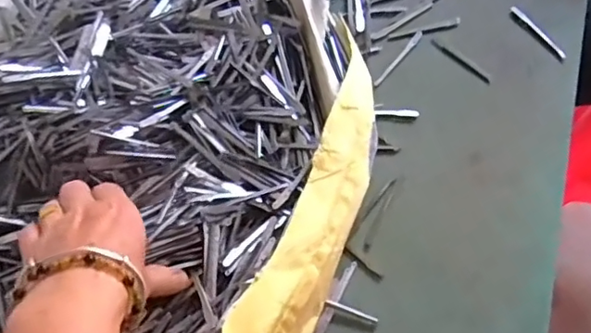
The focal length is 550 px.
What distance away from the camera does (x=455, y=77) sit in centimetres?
48.3

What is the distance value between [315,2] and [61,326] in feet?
1.092

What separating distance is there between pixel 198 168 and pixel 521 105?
0.911ft

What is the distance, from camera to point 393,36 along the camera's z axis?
503 mm

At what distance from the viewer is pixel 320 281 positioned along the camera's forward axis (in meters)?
0.393

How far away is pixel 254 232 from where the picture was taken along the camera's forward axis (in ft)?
1.388

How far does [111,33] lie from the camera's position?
49.1 centimetres

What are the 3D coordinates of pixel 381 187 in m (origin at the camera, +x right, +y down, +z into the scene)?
(0.072, 0.018, 0.451)

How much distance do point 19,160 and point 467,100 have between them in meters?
0.358

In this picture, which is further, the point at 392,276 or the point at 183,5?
the point at 183,5

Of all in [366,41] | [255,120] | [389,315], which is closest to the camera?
[389,315]

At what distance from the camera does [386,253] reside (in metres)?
0.433

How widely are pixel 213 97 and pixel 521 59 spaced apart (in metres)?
0.274

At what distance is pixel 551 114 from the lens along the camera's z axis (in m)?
0.453

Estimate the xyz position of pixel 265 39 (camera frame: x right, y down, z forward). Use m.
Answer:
(-0.025, -0.111, 0.484)

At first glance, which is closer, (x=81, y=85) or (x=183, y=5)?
(x=81, y=85)

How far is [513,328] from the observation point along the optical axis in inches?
15.27

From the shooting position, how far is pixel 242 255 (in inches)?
16.31

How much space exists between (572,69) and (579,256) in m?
0.571

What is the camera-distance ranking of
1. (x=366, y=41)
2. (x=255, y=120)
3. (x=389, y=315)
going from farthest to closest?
(x=366, y=41) → (x=255, y=120) → (x=389, y=315)

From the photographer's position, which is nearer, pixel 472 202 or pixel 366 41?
pixel 472 202

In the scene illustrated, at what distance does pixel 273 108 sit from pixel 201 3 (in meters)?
0.137

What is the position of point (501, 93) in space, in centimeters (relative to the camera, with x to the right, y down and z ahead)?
(18.2, -6.5, 47.1)
